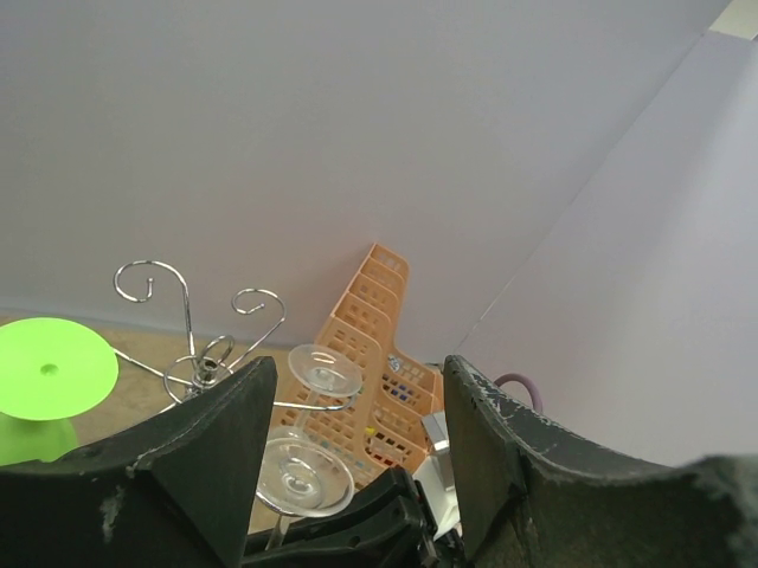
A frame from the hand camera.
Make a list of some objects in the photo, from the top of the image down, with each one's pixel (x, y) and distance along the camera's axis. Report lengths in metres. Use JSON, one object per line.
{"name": "clear plastic wine glass", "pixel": [323, 370], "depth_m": 0.401}
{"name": "orange plastic organizer", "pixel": [383, 430], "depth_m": 0.780}

